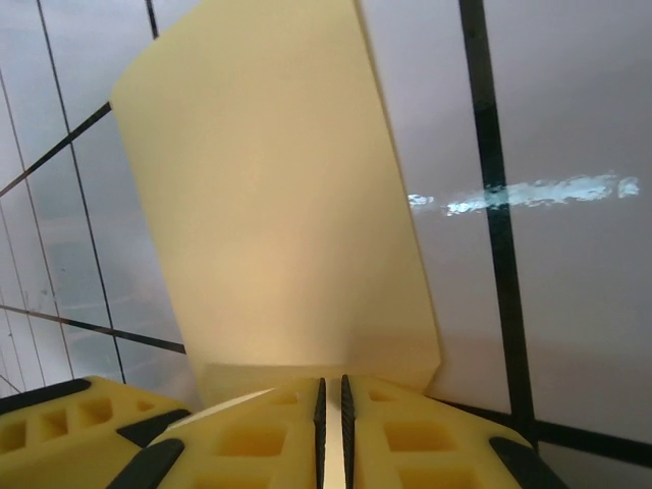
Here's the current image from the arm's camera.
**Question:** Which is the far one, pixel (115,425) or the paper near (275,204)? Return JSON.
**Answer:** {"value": "pixel (115,425)"}

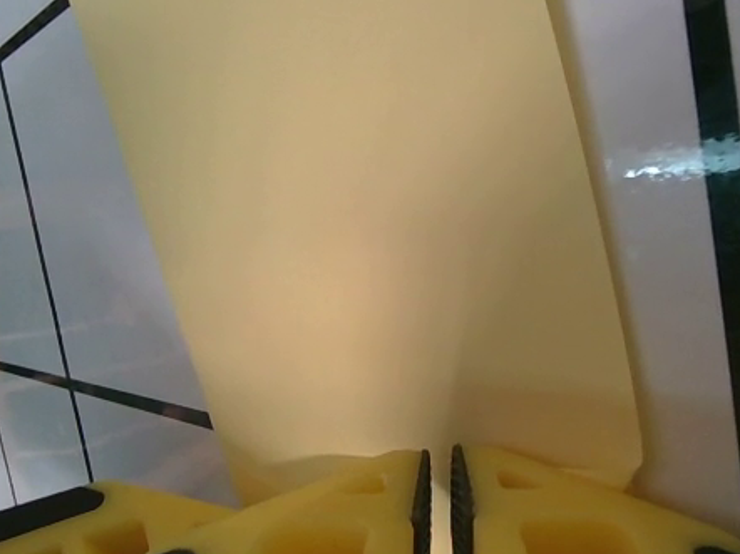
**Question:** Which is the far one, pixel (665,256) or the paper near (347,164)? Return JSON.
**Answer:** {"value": "paper near (347,164)"}

